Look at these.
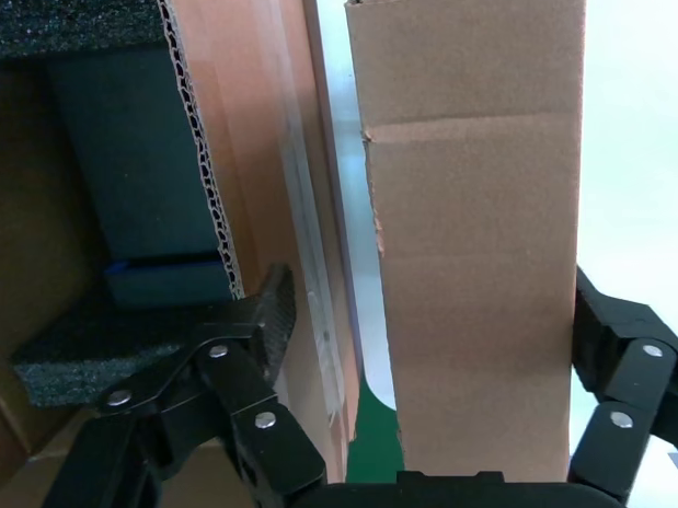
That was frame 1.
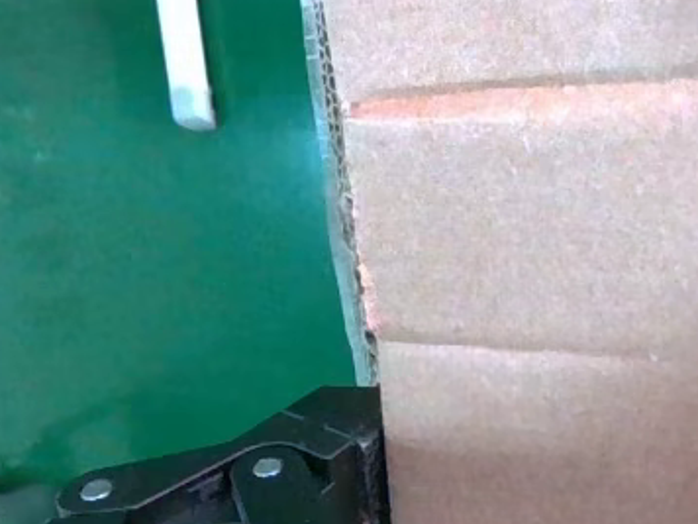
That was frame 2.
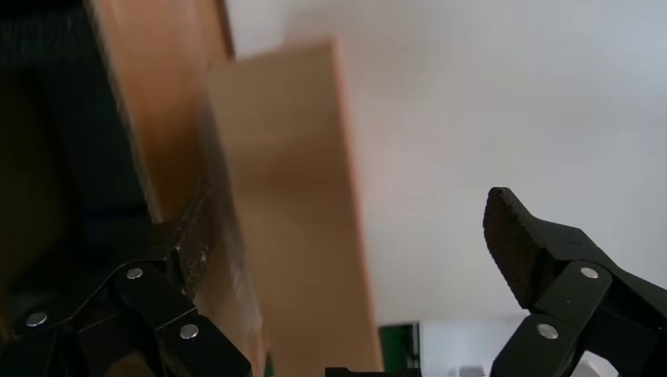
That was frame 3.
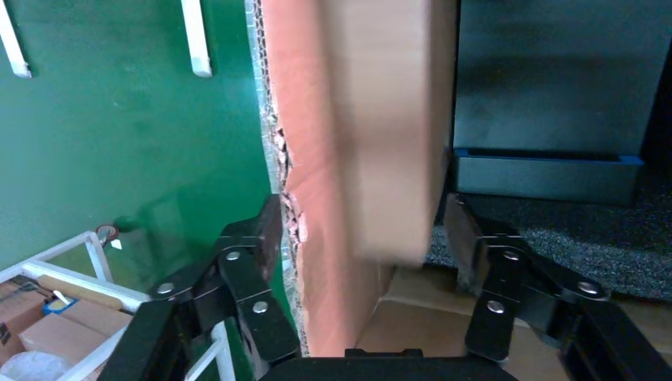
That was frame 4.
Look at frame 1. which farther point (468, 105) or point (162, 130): point (162, 130)
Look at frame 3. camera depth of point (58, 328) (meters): 0.089
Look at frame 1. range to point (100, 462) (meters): 0.087
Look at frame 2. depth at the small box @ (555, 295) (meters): 0.117
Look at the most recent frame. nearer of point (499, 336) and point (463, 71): point (499, 336)
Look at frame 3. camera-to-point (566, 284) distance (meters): 0.101
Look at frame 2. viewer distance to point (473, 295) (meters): 0.122
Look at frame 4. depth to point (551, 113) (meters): 0.338
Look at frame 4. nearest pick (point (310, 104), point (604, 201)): point (310, 104)
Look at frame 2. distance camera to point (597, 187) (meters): 0.111
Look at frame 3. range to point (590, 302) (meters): 0.095
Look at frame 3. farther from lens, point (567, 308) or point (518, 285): point (518, 285)
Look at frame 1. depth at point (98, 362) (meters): 0.405
